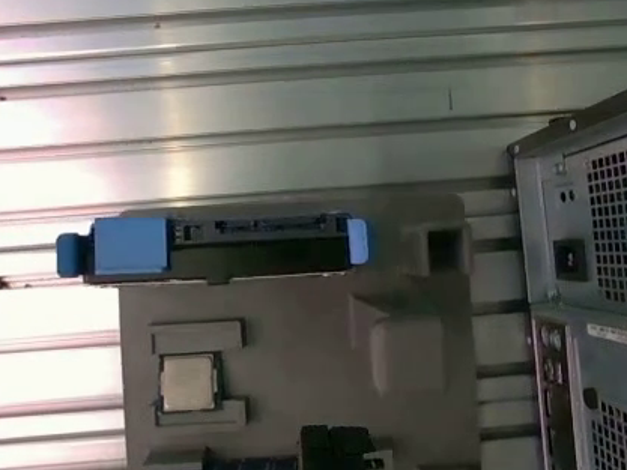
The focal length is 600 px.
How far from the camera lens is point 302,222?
0.736 feet

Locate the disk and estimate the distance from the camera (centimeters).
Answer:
[251, 239], 22.2 centimeters

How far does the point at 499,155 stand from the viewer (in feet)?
1.272

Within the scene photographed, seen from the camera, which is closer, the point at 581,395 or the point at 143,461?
the point at 581,395

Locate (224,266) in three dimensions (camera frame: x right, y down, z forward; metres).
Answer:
(-0.033, 0.012, 0.222)

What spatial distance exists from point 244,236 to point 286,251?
0.017 meters

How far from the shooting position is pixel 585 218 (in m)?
0.327

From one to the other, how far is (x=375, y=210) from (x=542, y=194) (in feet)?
0.339

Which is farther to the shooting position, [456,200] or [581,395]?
[456,200]

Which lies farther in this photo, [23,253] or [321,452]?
[23,253]

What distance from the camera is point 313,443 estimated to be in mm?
153

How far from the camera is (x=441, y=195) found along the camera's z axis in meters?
0.381

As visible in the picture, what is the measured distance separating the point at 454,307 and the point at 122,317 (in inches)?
8.13

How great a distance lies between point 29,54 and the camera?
0.373 metres

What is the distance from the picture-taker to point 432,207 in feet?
1.247

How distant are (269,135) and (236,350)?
13.7cm

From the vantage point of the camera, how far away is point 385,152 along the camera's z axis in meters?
0.384

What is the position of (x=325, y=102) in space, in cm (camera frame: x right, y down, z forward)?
(0.7, -8.5, 38.2)
